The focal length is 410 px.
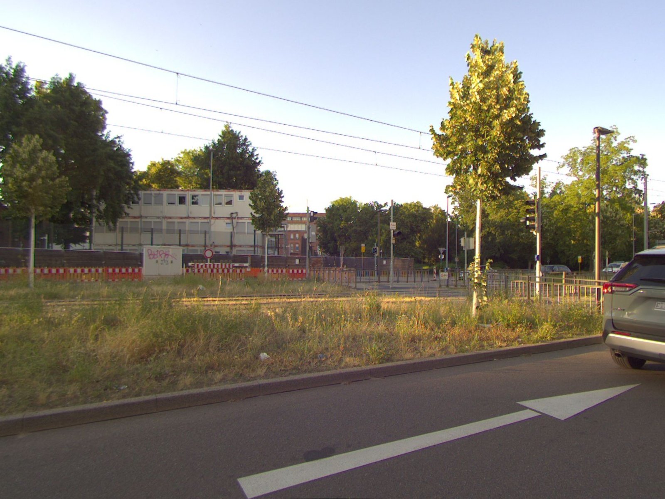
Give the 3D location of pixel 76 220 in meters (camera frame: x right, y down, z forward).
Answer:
(-34.98, -3.81, 56.11)

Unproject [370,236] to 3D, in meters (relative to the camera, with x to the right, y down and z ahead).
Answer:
(5.73, -1.82, 61.53)

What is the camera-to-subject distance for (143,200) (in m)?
43.0

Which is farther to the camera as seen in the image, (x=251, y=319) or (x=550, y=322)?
(x=550, y=322)

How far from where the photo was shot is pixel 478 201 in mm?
9005

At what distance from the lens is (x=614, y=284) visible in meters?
5.13

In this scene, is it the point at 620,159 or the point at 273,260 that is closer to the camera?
the point at 273,260

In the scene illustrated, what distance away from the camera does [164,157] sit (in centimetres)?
6480

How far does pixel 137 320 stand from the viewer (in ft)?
19.6

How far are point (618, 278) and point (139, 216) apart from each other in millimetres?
44668

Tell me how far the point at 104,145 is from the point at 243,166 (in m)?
21.6

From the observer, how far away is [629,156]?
199ft

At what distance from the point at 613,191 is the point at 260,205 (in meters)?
68.9

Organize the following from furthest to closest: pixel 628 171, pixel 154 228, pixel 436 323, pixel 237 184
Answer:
pixel 628 171 > pixel 237 184 > pixel 154 228 > pixel 436 323

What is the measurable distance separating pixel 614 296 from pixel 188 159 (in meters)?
68.0

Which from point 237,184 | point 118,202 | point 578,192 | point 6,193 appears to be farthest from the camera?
point 578,192

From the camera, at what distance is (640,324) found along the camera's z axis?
483 cm

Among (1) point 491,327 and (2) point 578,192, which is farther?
(2) point 578,192

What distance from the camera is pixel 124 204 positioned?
141ft

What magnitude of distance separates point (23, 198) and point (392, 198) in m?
59.5

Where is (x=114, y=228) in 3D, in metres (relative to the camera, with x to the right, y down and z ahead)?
(-22.70, -2.14, 42.76)

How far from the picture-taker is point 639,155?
2549 inches

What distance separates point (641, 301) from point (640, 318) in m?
0.20
